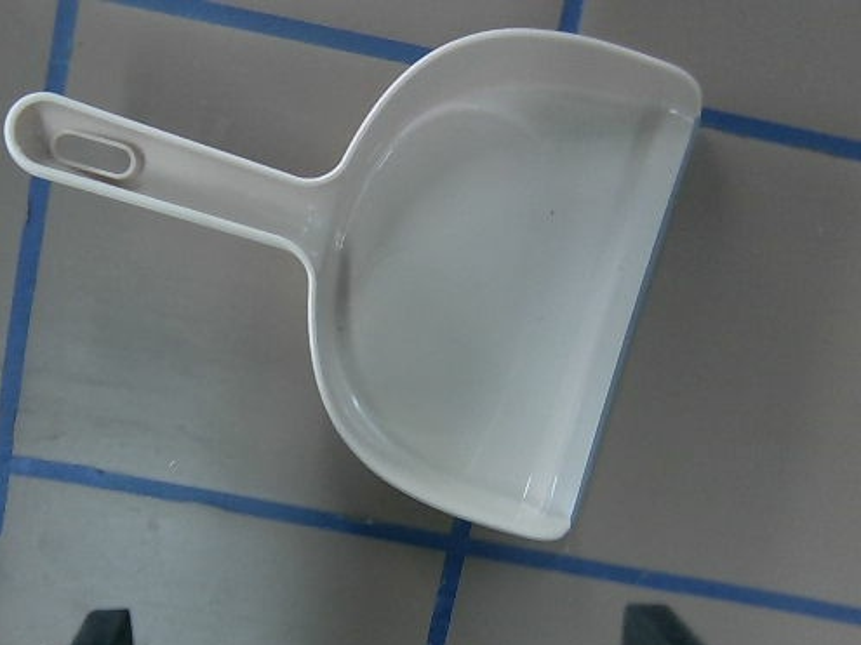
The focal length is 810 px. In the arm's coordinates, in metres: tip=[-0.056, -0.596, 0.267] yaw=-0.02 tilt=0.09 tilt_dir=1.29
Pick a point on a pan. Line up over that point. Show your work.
Pan: at (475, 242)
Where the gripper would land: (344, 447)
Gap right in the picture ≈ 0.069 m
Gap up in the picture ≈ 0.093 m
Picture right, in the arm's axes = (cos(yaw), sin(yaw)) = (cos(-0.02), sin(-0.02)) = (1.000, -0.020)
Picture up, in the arm's axes = (-sin(yaw), cos(yaw)) = (0.020, 1.000)
Move = gap right × picture right + gap up × picture up = 0.069 × (1.000, -0.020) + 0.093 × (0.020, 1.000) = (0.071, 0.092) m
Goal = tip + move = (-0.056, -0.596) + (0.071, 0.092) = (0.015, -0.504) m
Distance to move = √(0.071² + 0.092²) = 0.116 m
Lined up before the move (within 0.02 m)? 0.116 ≥ 0.02, so no
